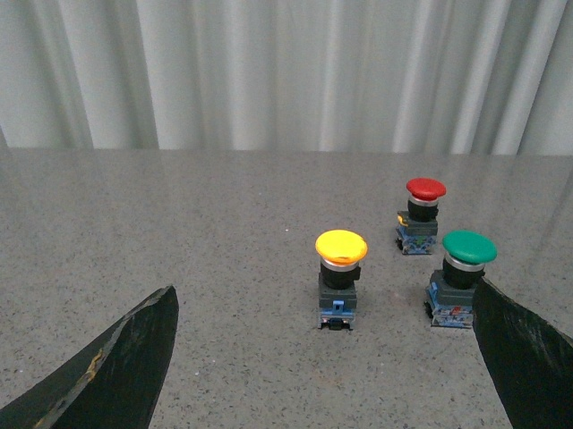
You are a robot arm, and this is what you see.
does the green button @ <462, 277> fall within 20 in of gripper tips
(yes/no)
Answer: Yes.
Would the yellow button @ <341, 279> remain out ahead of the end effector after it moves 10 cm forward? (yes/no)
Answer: Yes.
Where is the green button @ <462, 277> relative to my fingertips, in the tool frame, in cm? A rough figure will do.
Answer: 13 right; 11 down; 14 forward
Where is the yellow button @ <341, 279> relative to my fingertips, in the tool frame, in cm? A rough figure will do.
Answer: 3 right; 11 down; 13 forward
